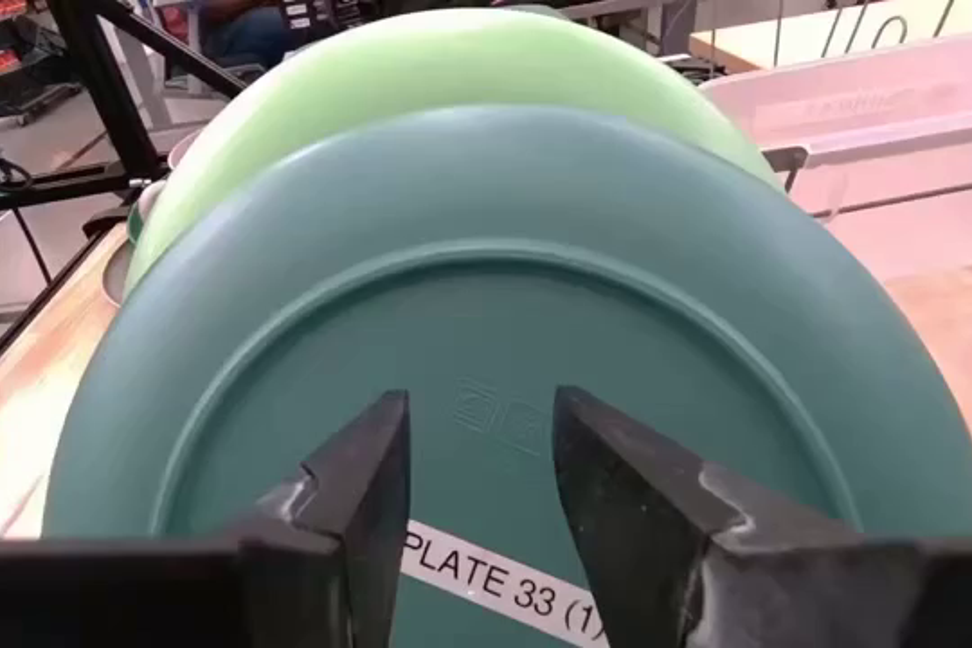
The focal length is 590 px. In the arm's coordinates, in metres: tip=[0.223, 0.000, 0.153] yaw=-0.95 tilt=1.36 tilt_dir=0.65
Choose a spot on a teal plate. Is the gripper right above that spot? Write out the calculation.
Teal plate: pixel (483, 254)
Where the gripper would land: (479, 422)
Offset right in the image ~ 0.004 m
Offset up in the image ~ 0.012 m
Image right, in the arm's axes = (cos(yaw), sin(yaw)) = (cos(-0.95), sin(-0.95)) = (0.582, -0.813)
Image up, in the arm's axes = (-sin(yaw), cos(yaw)) = (0.813, 0.582)
Move = offset right * image right + offset up * image up = 0.004 * (0.582, -0.813) + 0.012 * (0.813, 0.582) = (0.012, 0.004) m
Goal = tip + move = (0.223, 0.000) + (0.012, 0.004) = (0.235, 0.004) m
Distance to move = sqrt(0.012**2 + 0.004**2) = 0.013 m
Lined up (within 0.02 m)? 0.013 < 0.02, so yes
